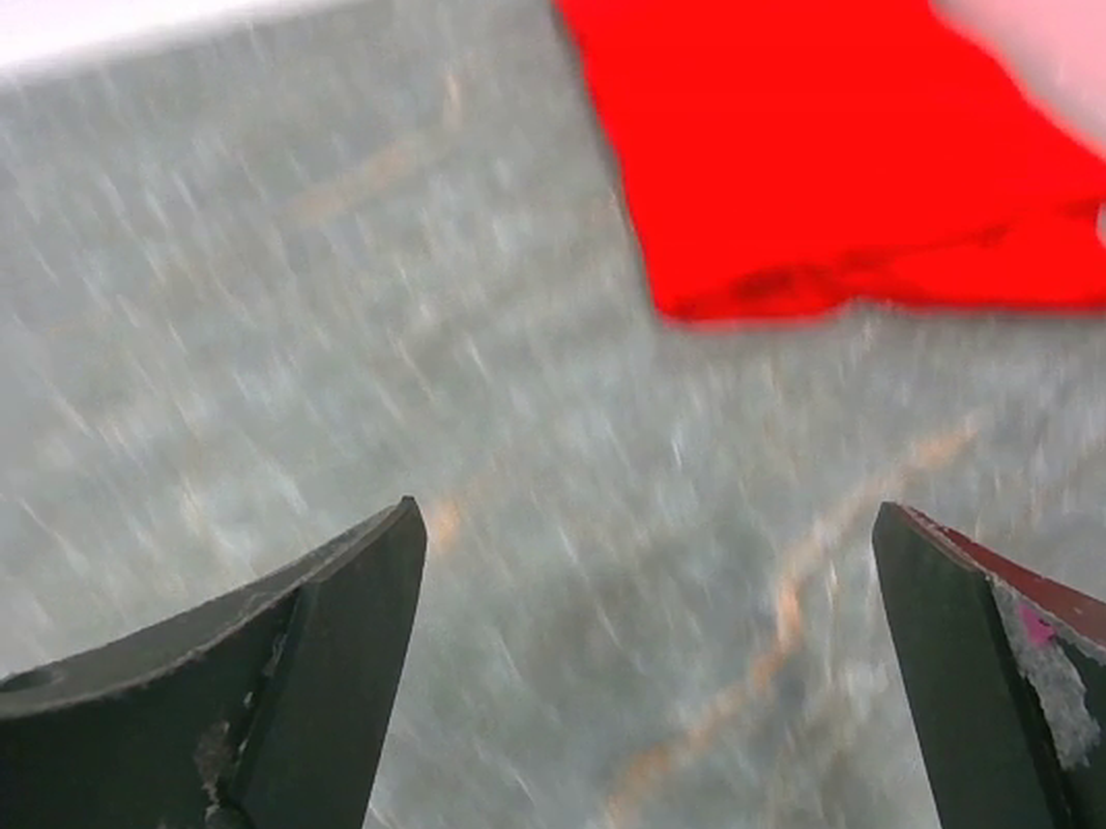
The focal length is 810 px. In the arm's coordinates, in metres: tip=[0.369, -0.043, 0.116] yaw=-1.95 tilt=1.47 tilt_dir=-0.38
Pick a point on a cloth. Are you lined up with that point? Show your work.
Cloth: pixel (825, 152)
Spot straight below the gripper: (670, 685)
Gap right in the picture ≈ 0.064 m
Gap up in the picture ≈ 0.192 m
Picture right, in the arm's axes = (cos(yaw), sin(yaw)) = (cos(-1.95), sin(-1.95)) = (-0.370, -0.929)
Picture up, in the arm's axes = (-sin(yaw), cos(yaw)) = (0.929, -0.370)
Move = gap right × picture right + gap up × picture up = 0.064 × (-0.370, -0.929) + 0.192 × (0.929, -0.370) = (0.155, -0.130) m
Target = tip + move = (0.369, -0.043) + (0.155, -0.130) = (0.524, -0.173) m
Distance to move = √(0.155² + (-0.130)²) = 0.202 m
Lined up (within 0.02 m)? 0.202 ≥ 0.02, so no
